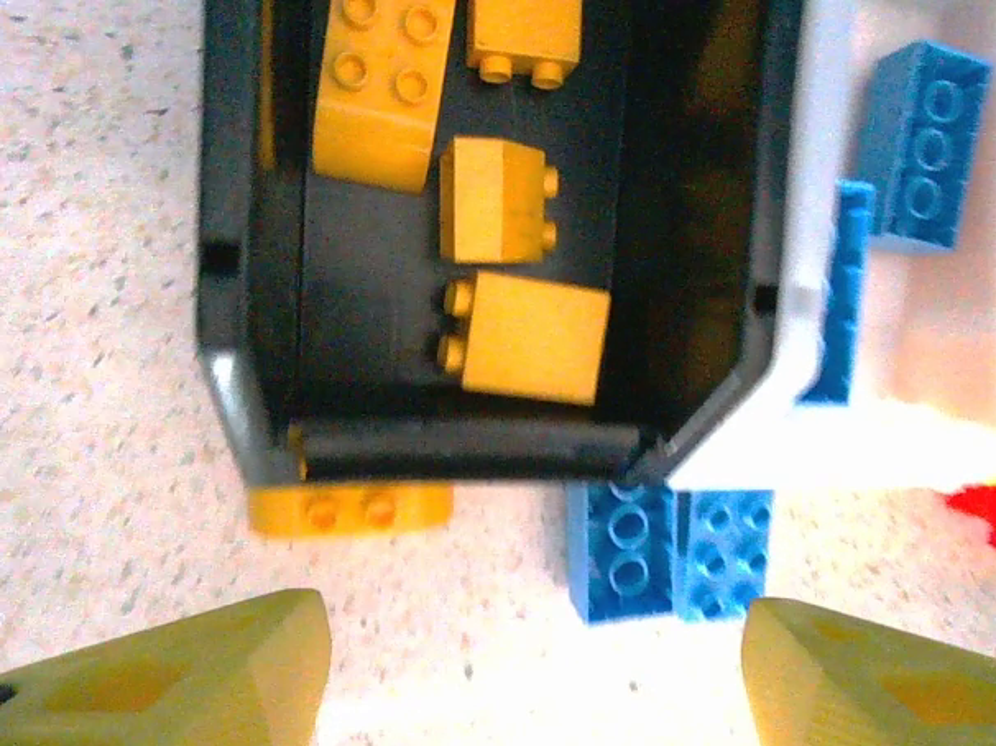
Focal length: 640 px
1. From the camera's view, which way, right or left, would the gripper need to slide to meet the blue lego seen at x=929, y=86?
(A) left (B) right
B
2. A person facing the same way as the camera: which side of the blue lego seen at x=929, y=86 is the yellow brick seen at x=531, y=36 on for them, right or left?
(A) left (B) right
A
